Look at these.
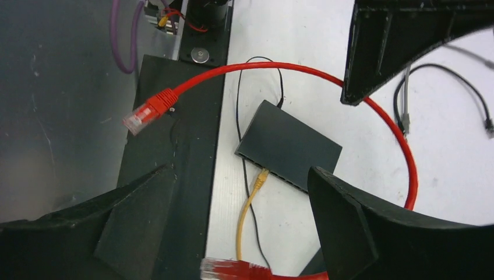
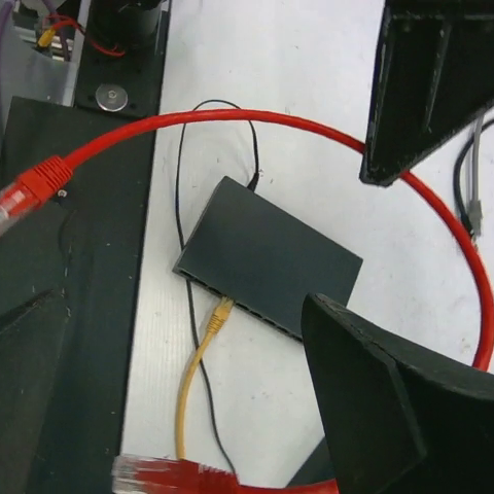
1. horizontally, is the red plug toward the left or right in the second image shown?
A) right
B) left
B
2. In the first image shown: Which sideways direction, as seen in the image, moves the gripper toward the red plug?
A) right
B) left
B
